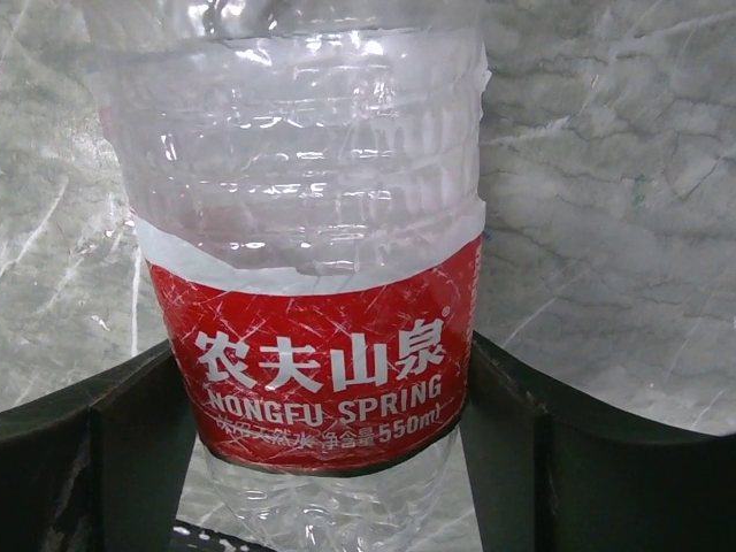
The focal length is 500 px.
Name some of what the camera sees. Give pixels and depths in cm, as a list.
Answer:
- red label (314, 362): 9.1 cm

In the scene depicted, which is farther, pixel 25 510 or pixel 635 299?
pixel 635 299

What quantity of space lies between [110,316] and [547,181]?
0.137 m

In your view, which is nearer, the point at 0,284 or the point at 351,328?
the point at 351,328

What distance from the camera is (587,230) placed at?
0.444 feet

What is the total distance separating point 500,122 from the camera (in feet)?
0.405

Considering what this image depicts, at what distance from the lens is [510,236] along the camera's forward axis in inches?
5.40

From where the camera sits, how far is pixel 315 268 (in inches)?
3.34

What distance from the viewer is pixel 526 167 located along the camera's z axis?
128 mm

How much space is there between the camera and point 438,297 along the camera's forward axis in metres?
0.095

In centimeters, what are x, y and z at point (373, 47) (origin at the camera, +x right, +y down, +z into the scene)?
(0.1, -3.5, 7.5)

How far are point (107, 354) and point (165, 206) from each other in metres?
0.102

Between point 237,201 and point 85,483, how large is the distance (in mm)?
51

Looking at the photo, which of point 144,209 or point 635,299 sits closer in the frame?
point 144,209

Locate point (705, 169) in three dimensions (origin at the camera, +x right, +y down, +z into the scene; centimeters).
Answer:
(8.4, -2.7, 12.6)

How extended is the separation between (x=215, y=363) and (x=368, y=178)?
46 mm

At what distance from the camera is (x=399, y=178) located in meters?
0.084

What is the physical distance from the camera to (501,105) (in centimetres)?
12.1
